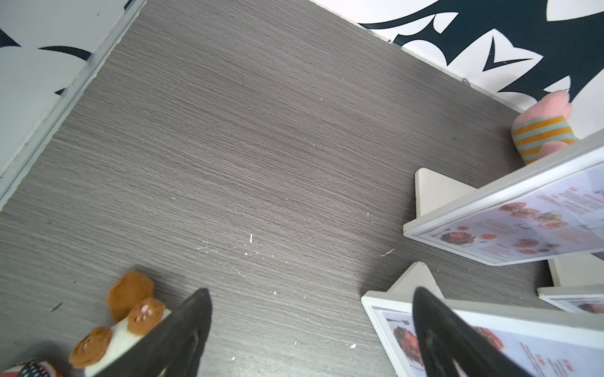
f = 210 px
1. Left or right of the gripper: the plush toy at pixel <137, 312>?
left
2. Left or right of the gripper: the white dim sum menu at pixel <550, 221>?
right
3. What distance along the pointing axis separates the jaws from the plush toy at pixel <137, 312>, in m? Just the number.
0.057
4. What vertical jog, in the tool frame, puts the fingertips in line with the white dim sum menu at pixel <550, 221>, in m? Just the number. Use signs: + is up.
-0.039
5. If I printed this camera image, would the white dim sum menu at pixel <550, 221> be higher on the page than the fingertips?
yes
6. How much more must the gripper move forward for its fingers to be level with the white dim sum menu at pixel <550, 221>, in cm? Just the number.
10.5
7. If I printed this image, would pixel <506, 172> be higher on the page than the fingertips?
yes
